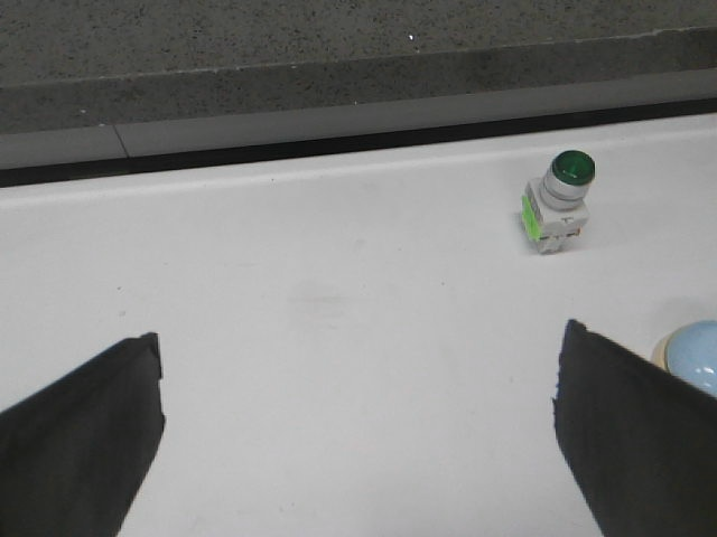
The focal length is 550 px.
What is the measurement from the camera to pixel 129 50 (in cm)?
34.9

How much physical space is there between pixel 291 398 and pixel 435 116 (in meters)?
0.238

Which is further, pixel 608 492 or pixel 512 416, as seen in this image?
pixel 512 416

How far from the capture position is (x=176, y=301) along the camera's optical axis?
0.365 metres

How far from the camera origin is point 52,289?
367 mm

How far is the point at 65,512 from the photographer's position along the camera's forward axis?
70mm

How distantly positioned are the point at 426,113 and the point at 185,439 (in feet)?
0.921

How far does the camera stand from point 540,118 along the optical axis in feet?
1.495

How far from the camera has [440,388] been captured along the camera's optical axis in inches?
13.31

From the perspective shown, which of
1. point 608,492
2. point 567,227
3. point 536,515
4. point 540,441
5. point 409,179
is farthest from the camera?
point 409,179

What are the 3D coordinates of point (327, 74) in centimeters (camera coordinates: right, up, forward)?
(-2.1, 11.0, 35.7)

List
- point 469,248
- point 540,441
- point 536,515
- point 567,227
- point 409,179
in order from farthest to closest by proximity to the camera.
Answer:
point 409,179 → point 469,248 → point 567,227 → point 540,441 → point 536,515

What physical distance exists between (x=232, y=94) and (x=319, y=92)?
0.057m

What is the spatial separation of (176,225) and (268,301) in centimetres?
9.3

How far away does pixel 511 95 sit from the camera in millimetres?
417

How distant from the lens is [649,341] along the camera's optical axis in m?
0.355

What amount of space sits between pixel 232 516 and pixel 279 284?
0.141m

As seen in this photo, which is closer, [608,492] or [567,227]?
[608,492]

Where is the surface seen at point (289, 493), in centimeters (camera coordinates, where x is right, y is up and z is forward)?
(-3.8, -13.8, 30.5)

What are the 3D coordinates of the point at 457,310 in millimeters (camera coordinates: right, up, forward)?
(65, -45, 366)

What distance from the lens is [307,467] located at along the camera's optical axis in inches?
12.29

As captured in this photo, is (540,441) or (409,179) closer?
(540,441)

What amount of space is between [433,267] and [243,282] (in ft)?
0.429
